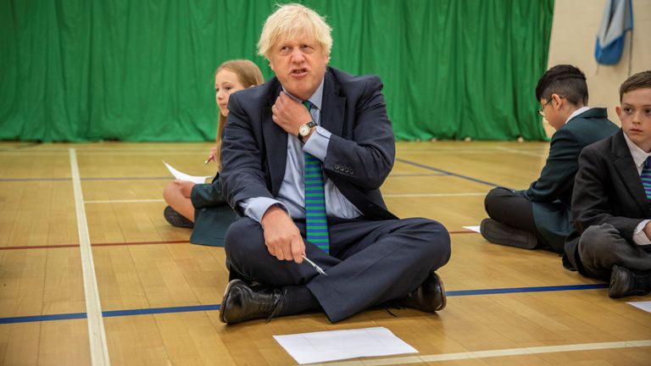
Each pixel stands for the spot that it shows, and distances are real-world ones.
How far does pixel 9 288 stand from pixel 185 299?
588 mm

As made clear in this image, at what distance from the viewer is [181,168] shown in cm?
554

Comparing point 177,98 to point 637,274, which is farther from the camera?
point 177,98

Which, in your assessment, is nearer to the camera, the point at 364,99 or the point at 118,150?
the point at 364,99

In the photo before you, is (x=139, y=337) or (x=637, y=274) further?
(x=637, y=274)

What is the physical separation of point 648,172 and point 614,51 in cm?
522

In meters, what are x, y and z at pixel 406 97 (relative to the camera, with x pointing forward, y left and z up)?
(8.42, -0.94, 0.99)

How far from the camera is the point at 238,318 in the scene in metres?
2.06

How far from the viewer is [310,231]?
7.28 feet

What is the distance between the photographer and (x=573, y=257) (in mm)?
2686

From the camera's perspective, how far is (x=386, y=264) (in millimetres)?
2107

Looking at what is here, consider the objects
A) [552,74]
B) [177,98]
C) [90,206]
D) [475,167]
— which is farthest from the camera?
[177,98]

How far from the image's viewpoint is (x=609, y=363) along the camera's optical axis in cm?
182

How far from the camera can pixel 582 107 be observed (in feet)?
10.1

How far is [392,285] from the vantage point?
212cm

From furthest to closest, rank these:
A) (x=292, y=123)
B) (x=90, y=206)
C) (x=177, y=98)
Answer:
(x=177, y=98)
(x=90, y=206)
(x=292, y=123)

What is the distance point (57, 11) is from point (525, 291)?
5893 mm

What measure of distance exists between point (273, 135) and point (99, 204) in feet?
6.77

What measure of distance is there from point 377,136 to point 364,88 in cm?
18

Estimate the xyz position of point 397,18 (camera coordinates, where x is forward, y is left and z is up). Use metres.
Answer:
(8.30, -0.83, 1.88)

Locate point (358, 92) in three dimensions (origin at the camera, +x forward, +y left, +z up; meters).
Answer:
(2.29, -0.10, 0.28)

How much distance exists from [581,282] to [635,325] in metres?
0.51

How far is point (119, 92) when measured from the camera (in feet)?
23.9
